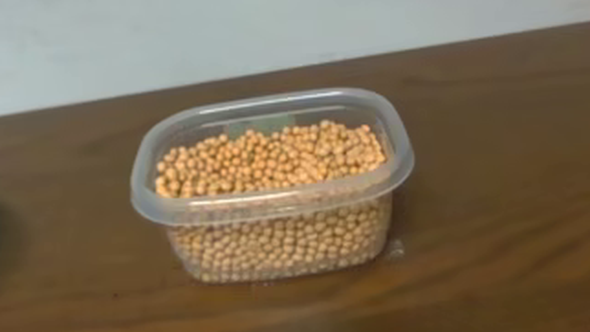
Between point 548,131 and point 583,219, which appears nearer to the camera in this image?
point 583,219

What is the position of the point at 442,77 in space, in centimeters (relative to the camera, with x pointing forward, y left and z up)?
(55.9, -13.8, 8.3)

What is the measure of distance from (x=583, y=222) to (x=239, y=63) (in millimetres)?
370

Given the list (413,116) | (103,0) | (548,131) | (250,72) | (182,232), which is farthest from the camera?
(250,72)

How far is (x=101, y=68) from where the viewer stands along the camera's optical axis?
1.967 feet

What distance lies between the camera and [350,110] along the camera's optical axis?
388mm

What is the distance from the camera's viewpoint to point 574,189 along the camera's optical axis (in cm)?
39.5

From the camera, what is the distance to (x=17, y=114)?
0.61 m

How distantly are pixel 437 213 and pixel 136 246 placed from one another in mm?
201

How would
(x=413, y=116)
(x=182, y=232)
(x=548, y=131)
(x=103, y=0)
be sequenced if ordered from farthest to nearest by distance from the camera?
(x=103, y=0) → (x=413, y=116) → (x=548, y=131) → (x=182, y=232)

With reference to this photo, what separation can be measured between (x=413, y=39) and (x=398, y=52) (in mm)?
21

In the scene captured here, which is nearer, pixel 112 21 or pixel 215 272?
pixel 215 272

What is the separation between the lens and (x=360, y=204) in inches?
12.53

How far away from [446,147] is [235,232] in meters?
0.20

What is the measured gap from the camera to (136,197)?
12.69 inches

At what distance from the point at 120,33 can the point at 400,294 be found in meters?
0.40

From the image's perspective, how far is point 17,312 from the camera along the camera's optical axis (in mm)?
360

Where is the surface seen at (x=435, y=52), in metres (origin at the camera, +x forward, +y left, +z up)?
(0.611, -0.144, 0.117)

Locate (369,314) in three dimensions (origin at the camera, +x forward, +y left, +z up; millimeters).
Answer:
(325, -40, -80)

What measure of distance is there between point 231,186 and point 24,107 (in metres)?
0.36

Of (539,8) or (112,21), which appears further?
(539,8)

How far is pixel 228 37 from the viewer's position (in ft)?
1.97

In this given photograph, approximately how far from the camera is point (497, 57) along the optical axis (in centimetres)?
58.4
